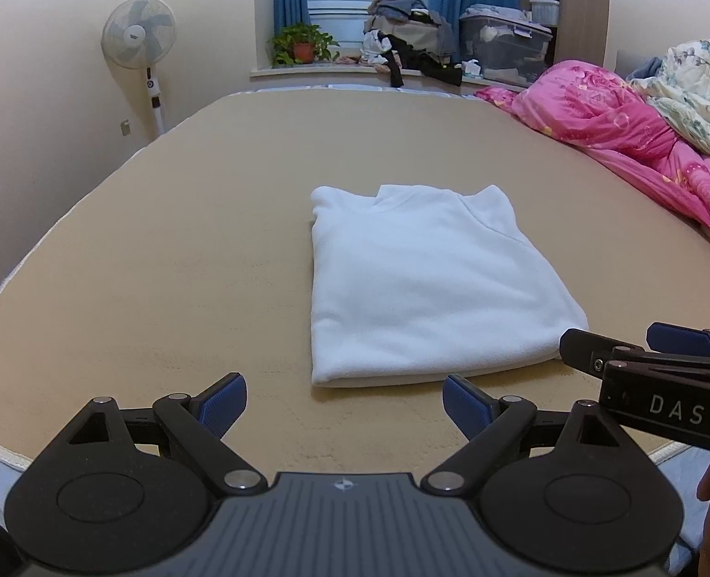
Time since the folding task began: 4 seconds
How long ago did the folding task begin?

The folding task began 4 seconds ago.

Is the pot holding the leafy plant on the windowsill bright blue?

No, the pot is reddish-brown.

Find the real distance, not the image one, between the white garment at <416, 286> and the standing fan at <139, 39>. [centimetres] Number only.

187.6

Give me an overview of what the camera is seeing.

A folded white garment lies on a wide tan surface that looks like a bed, with black gripper parts in the foreground. Pink and floral bedding is bunched up on the right, and a white fan stands at the back left. Along the back is a windowsill with a plant, piled clothes and plastic bins.

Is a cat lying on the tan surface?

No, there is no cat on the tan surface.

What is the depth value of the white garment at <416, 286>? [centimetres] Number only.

28.9

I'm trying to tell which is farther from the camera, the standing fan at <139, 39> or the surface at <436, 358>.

standing fan at <139, 39>

